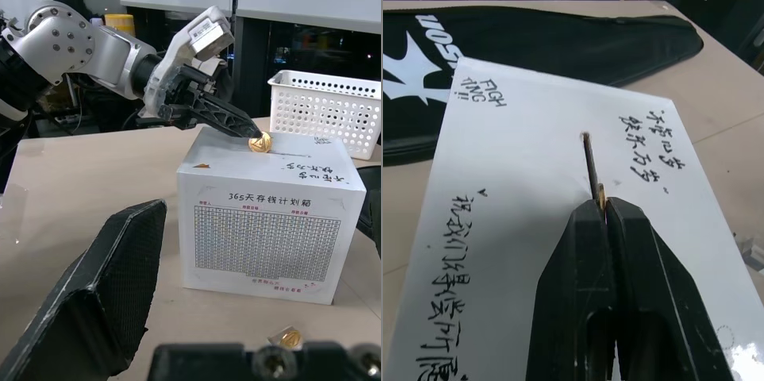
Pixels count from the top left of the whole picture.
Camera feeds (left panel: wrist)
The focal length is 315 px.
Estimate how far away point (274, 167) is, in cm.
28.2
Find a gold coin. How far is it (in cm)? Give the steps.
Position in the image: (260, 142)
Edges: (248, 142), (271, 142)
Apparent span = 271 - 248 = 23 px
Actual span ≈ 2.3 cm
Distance from the camera = focal length * actual span / apparent span = 315 * 2.3 / 23 = 31.5 cm
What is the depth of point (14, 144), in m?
0.315
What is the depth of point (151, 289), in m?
0.085
